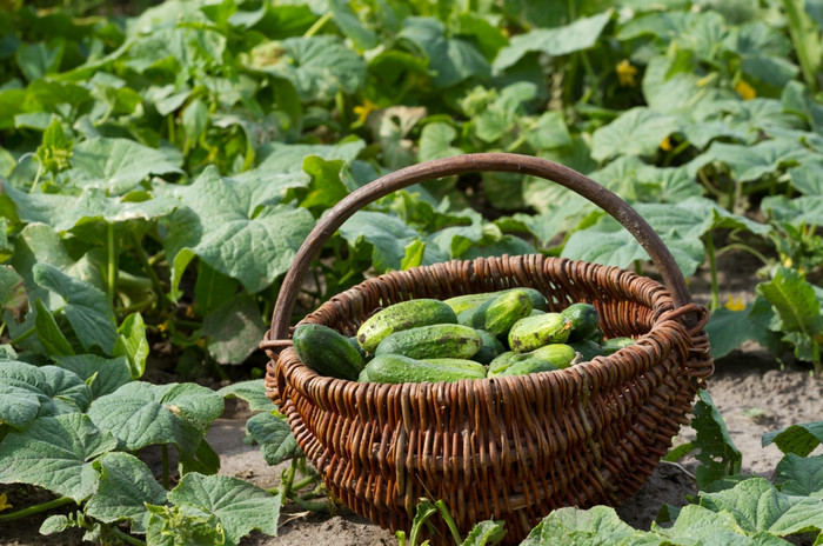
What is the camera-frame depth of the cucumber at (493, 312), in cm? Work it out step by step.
Opposite edges: (476, 329), (528, 292)
True span across the view ≈ 16.1 cm
Span in the image = √((528 − 476)² + (329 − 292)²) = 64 px
Focal length ≈ 1000 px
Distance from the camera = focal length × true span ÷ span in the image = 1000 × 16.1 ÷ 64 = 251.6 cm
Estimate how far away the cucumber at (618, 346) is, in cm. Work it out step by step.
Opposite edges: (603, 355), (635, 341)
True span across the view ≈ 8.7 cm
Span in the image = √((635 − 603)² + (355 − 341)²) = 35 px
Distance from the camera = focal length × true span ÷ span in the image = 1000 × 8.7 ÷ 35 = 248.6 cm
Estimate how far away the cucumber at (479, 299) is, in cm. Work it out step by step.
Opposite edges: (445, 303), (545, 298)
True span across the view ≈ 27.2 cm
Span in the image = √((545 − 445)² + (303 − 298)²) = 100 px
Distance from the camera = focal length × true span ÷ span in the image = 1000 × 27.2 ÷ 100 = 272.0 cm
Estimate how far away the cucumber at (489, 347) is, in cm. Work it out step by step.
Opposite edges: (483, 330), (483, 365)
True span across the view ≈ 8.7 cm
Span in the image = 365 − 330 = 35 px
Distance from the camera = focal length × true span ÷ span in the image = 1000 × 8.7 ÷ 35 = 248.6 cm
